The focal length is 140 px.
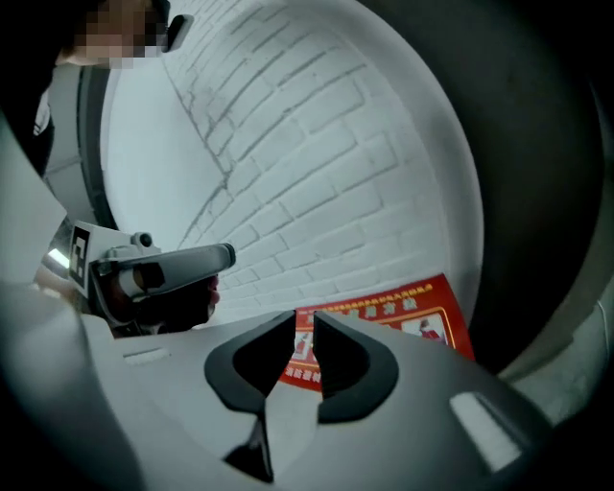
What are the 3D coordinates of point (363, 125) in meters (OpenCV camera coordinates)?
(0.094, -0.202, 0.196)

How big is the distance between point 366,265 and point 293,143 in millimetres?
310

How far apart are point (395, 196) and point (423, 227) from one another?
0.090 meters

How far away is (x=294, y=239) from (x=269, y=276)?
18.9 cm

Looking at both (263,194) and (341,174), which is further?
(263,194)

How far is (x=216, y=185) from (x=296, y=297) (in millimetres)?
429

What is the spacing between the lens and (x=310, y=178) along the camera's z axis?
27.3cm

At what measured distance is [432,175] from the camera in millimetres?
195

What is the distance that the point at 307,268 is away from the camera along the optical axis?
1.296 ft

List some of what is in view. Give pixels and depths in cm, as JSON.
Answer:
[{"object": "box", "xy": [422, 313], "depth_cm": 18.1}]

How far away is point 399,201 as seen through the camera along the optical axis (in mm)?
241

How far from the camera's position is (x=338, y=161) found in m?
0.242

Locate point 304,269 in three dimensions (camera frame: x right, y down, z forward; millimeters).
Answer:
(-8, 72, 401)

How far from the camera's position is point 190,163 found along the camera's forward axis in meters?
0.338

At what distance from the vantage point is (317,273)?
15.49 inches

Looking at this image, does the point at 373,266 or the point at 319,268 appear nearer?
the point at 373,266

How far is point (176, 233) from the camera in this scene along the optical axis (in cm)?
55.2
